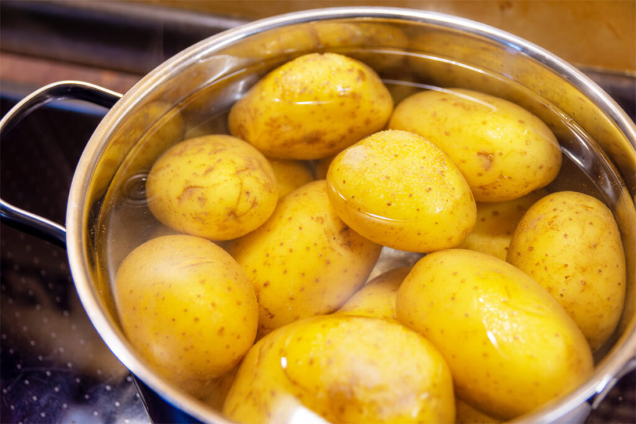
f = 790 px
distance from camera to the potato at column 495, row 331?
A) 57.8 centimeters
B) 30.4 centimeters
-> B
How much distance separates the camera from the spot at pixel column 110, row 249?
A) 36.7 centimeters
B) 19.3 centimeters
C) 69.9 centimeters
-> A
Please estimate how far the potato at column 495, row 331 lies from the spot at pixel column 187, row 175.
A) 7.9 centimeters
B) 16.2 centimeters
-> B
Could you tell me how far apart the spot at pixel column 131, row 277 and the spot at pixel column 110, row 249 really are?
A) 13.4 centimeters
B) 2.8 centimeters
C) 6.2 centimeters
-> B
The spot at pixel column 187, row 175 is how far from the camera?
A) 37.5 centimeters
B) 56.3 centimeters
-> A
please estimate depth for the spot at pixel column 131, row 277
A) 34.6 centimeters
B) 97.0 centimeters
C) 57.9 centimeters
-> A
